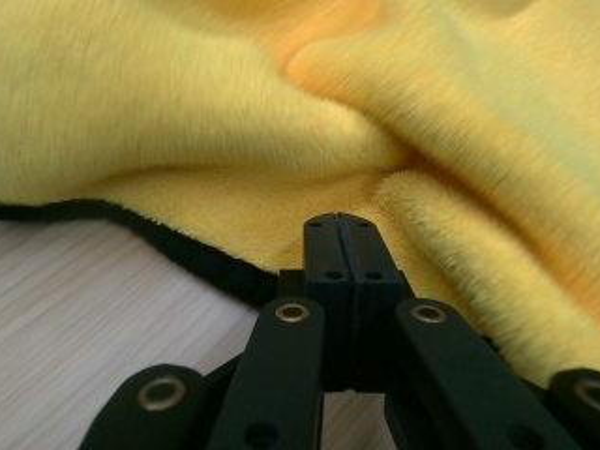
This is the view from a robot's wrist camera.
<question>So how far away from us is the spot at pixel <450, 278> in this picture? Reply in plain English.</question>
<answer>It's 97 millimetres away.</answer>
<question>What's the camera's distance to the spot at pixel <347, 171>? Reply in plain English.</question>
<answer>The depth is 112 millimetres.</answer>
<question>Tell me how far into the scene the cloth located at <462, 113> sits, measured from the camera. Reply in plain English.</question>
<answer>That's 119 millimetres.</answer>
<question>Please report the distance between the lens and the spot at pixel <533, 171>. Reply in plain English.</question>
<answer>116 millimetres.</answer>
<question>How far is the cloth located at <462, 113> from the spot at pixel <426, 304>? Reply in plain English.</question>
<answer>Close to 69 millimetres.</answer>
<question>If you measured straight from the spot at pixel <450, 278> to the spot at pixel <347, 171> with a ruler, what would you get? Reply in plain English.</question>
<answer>My estimate is 39 millimetres.</answer>
